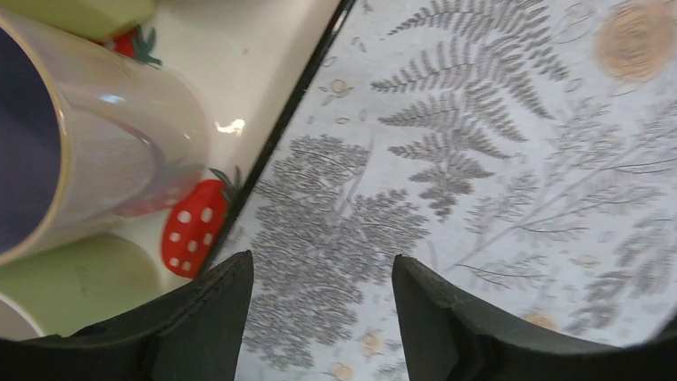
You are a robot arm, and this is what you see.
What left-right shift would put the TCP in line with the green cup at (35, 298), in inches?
4.4 inches to the left.
